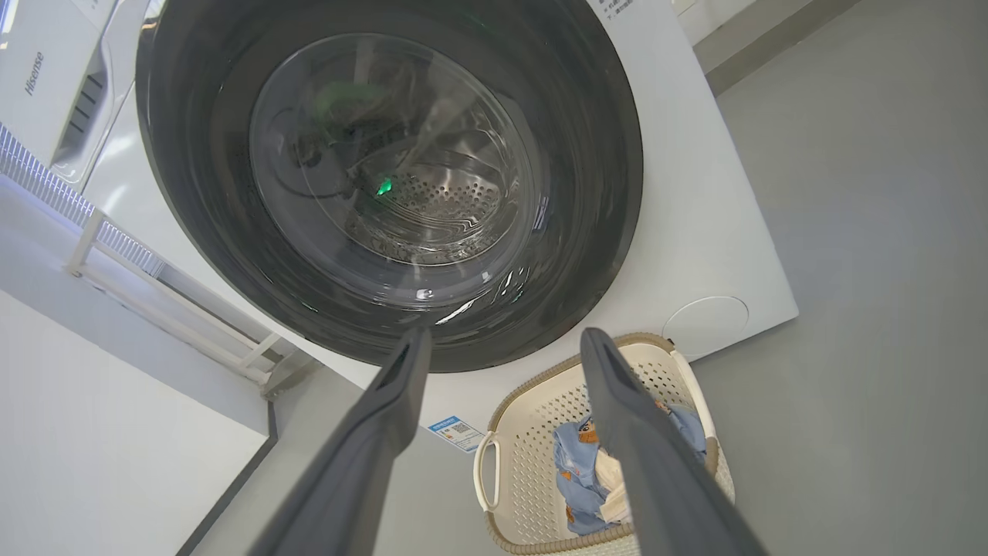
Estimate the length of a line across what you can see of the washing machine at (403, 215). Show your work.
Real size ≈ 69.2 cm
Opposite edges: (107, 215), (760, 215)
Size in the image = 760 - 107 = 653 px
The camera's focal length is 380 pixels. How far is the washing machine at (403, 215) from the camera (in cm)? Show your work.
Distance from the camera = focal length · real size / size in the image = 380 · 69.2 / 653 = 40.3 cm
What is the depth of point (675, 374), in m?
0.453
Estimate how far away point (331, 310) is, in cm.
44.8
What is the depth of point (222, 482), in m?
1.439
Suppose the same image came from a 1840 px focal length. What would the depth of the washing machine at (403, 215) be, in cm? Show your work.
Distance from the camera = focal length · real size / size in the image = 1840 · 69.2 / 653 = 195.0 cm
